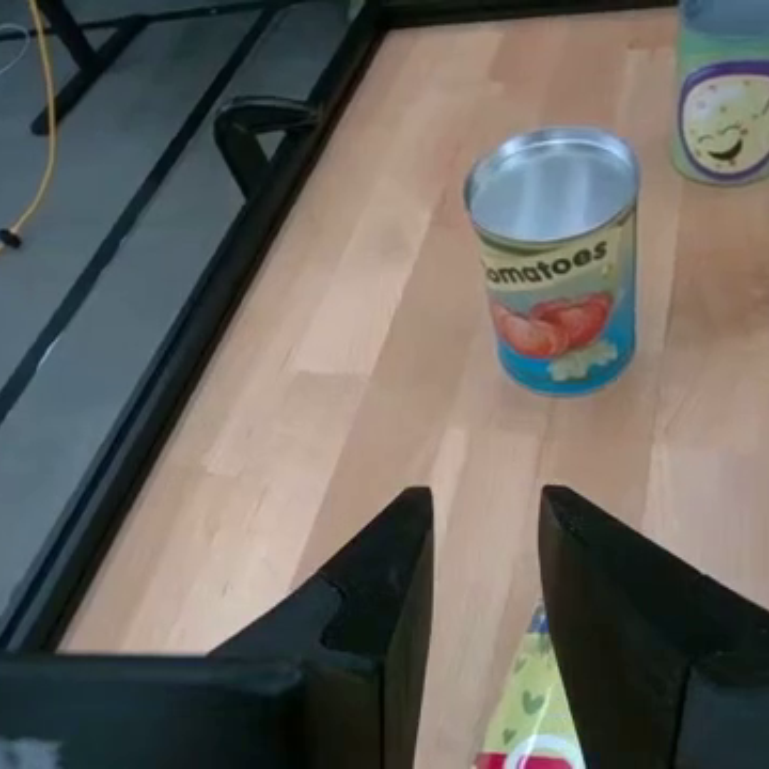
To line up with the tomato label seen at (x=562, y=287), the gripper must shift right.
The round grey lid is positioned to the gripper's right.
The up/down offset of the round grey lid from the tool axis, in the tool frame, is 1.6 inches up.
The axial distance from the jaws to the tomato label seen at (x=562, y=287) is 6.7 inches.
